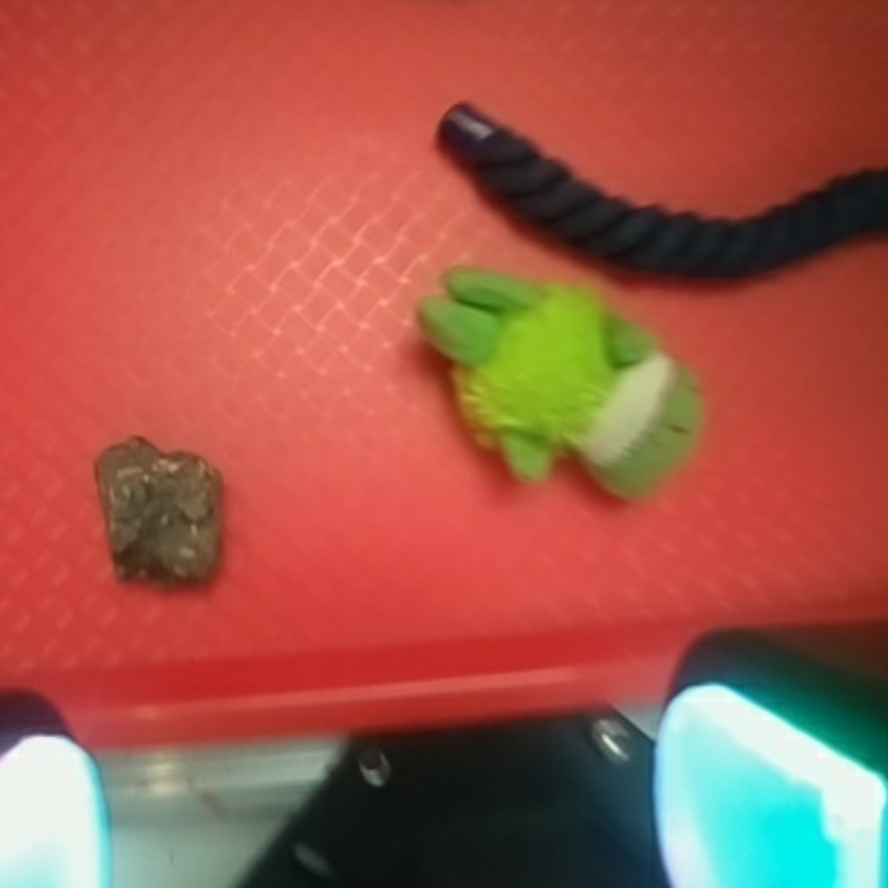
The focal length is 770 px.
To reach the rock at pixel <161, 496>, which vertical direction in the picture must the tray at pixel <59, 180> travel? down
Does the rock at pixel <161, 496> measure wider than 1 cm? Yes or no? yes
